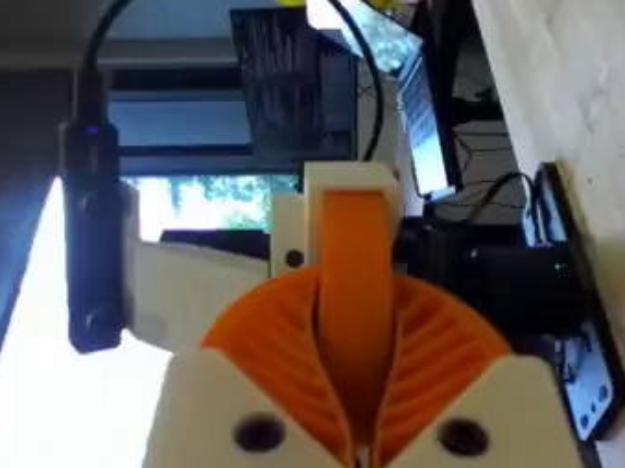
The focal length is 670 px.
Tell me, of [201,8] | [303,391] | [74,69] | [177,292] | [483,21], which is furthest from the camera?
[74,69]

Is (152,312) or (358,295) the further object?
(152,312)

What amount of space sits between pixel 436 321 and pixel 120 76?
2.81 m

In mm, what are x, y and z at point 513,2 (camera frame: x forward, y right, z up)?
(584, 176, 202)

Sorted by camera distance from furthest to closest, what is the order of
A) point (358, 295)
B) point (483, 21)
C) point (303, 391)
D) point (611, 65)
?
1. point (483, 21)
2. point (611, 65)
3. point (358, 295)
4. point (303, 391)

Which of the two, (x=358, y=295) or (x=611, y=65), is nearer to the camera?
(x=358, y=295)

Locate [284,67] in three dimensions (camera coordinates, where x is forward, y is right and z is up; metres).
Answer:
(1.716, -0.069, 0.422)

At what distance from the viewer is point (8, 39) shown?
2866 mm

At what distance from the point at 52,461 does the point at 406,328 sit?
7.317ft

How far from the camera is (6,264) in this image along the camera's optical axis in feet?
8.04

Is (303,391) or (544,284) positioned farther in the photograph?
(544,284)

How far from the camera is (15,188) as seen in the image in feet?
8.61

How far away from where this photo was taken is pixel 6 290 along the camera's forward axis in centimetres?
239.6

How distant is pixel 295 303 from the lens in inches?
5.82

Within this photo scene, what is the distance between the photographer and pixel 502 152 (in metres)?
2.00

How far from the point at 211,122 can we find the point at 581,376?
8.042ft

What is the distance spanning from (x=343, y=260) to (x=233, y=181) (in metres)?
2.65

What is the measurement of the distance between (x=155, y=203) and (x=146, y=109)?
15.03 inches

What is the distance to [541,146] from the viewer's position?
0.52 meters

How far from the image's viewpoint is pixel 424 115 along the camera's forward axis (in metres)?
1.05

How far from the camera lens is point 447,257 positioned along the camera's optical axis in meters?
0.41

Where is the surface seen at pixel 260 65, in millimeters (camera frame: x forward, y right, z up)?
(1728, -130, 429)

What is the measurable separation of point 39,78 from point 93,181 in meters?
2.87
